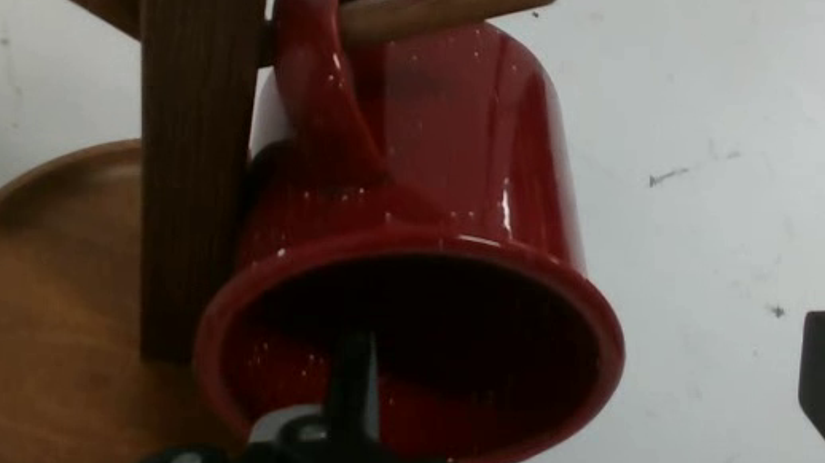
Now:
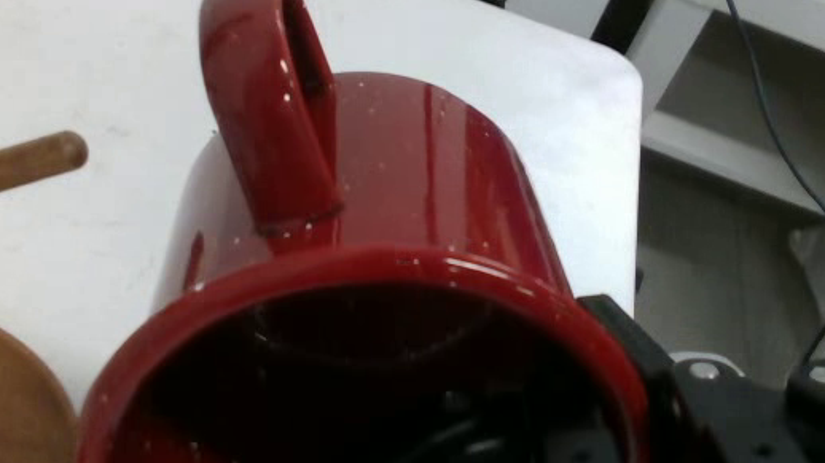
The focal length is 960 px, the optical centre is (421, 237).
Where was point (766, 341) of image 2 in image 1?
out of view
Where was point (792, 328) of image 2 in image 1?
out of view
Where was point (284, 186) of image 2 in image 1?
moved
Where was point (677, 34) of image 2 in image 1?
out of view
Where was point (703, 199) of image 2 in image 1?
out of view
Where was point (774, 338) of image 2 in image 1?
out of view
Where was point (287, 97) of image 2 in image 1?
moved
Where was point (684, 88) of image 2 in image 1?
out of view
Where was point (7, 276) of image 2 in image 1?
hidden
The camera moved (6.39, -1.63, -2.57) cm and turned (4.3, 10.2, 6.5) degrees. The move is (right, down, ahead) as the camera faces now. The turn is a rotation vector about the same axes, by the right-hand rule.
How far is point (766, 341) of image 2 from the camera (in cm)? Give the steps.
Same point in image 1: out of view, so can't triangulate
Depth by eye ~ 129.0 cm
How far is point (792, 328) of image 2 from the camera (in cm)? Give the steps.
Same point in image 1: out of view, so can't triangulate
Depth by eye ~ 131.9 cm
